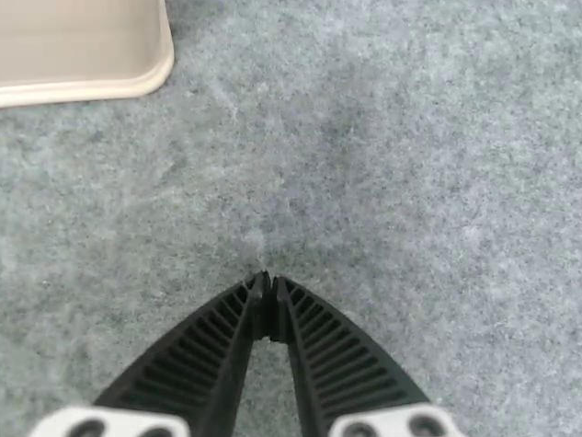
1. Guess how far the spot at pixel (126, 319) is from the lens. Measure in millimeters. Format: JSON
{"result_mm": 134}
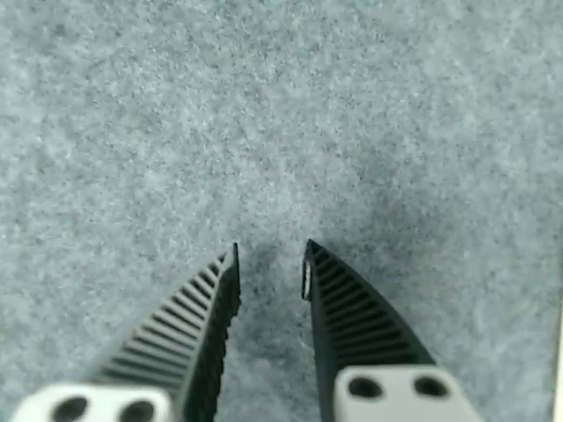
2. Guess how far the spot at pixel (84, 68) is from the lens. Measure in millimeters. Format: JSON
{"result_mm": 129}
